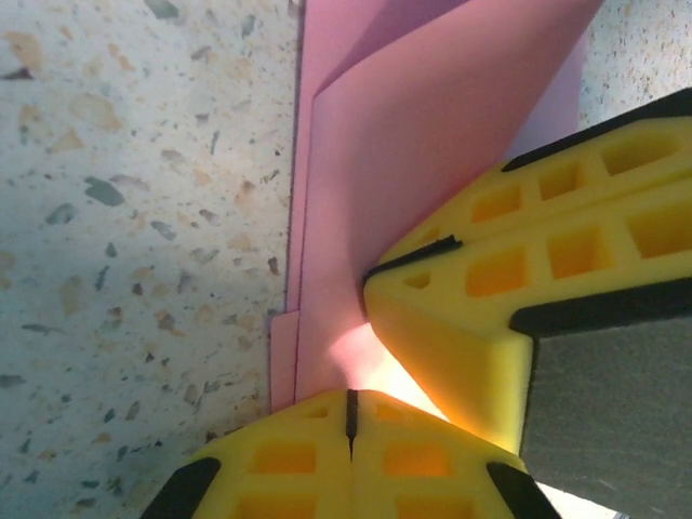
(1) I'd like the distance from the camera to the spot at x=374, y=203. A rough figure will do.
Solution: 9 centimetres.
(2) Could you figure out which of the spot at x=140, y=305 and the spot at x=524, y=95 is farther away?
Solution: The spot at x=524, y=95 lies farther out.
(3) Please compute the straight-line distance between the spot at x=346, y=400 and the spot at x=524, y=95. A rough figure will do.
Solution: It's about 8 centimetres.
